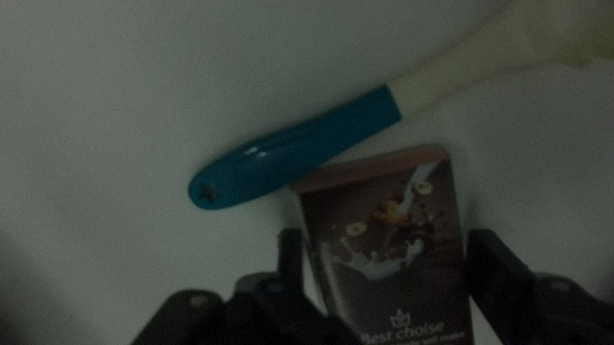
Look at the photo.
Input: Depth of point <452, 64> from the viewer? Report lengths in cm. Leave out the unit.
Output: 14.8
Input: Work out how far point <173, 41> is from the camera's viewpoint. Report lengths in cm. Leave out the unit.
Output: 15.1
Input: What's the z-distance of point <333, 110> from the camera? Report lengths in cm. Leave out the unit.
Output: 15.1
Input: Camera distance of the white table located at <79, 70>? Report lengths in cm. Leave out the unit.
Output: 15.3
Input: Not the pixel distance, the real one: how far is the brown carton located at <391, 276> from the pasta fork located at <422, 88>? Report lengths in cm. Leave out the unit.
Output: 5.8
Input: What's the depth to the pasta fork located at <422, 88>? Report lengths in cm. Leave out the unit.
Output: 15.0
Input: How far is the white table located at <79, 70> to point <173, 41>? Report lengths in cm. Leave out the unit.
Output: 3.1
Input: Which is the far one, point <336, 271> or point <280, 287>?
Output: point <336, 271>
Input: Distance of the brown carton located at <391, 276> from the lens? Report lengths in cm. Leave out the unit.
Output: 15.4
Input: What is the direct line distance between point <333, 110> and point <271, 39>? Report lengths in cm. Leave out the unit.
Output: 2.9
